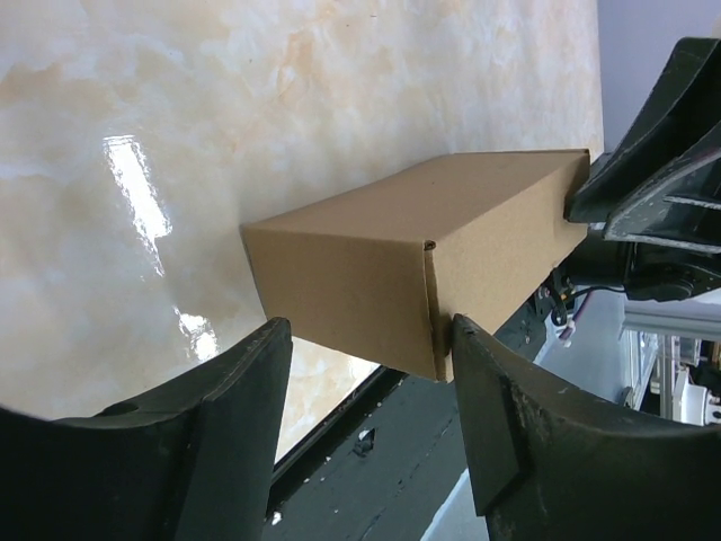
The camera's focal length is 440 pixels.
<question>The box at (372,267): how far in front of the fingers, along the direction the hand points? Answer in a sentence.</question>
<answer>The approach-axis offset between the TCP and the box at (372,267) is 1.5 cm.</answer>
